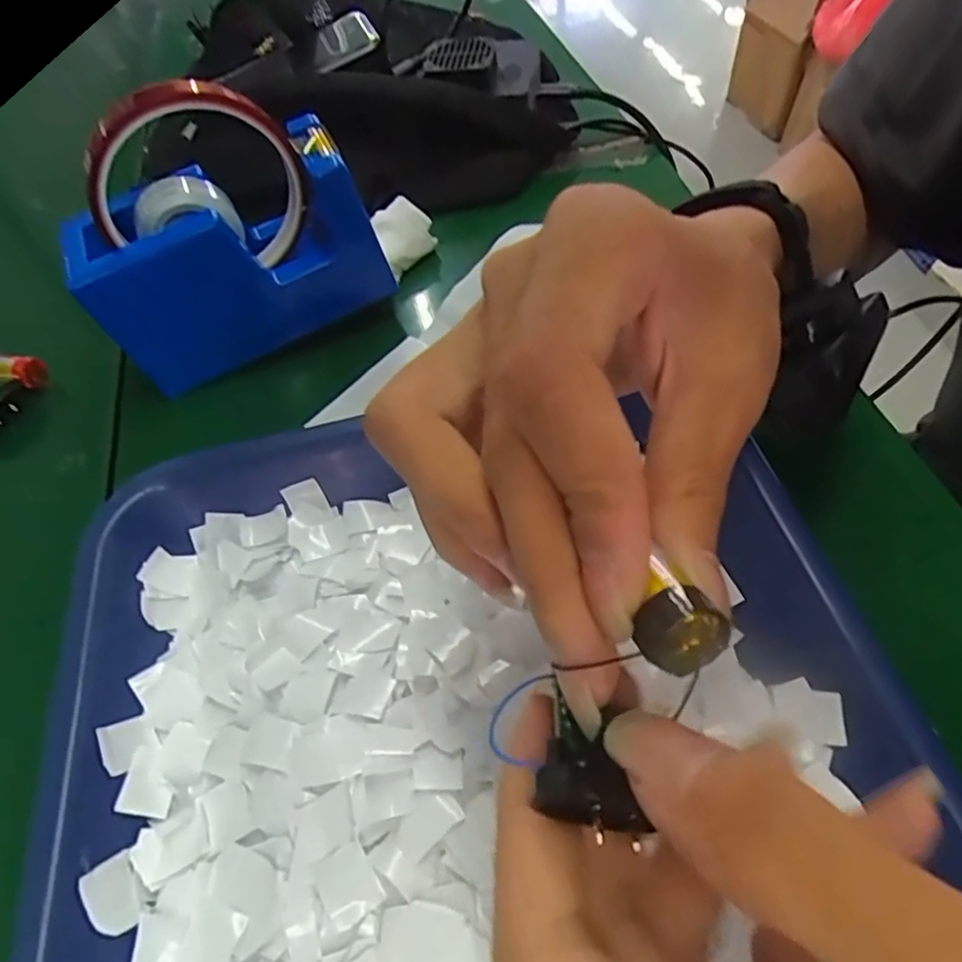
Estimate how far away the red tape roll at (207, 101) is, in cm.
27.5
